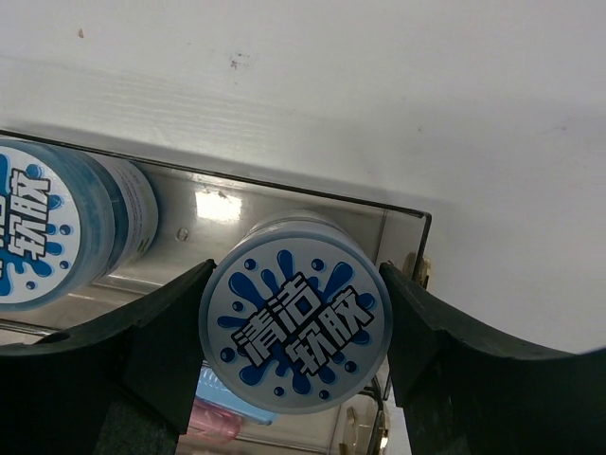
Operator: Is the surface at <572, 228> less than 10 centimeters out from the lens? Reply YES or NO.
Robot: NO
Operator: What's the range from the camera to the surface at <590, 283>? Answer in a sentence.
Robot: The camera sees the surface at <590, 283> at a depth of 21.4 centimeters.
Operator: Hey, which is nearer the camera, the surface at <22, 179> or the surface at <422, 186>? Answer in a sentence.
Robot: Comparing the surface at <22, 179> with the surface at <422, 186>, the nearer to the camera is the surface at <22, 179>.
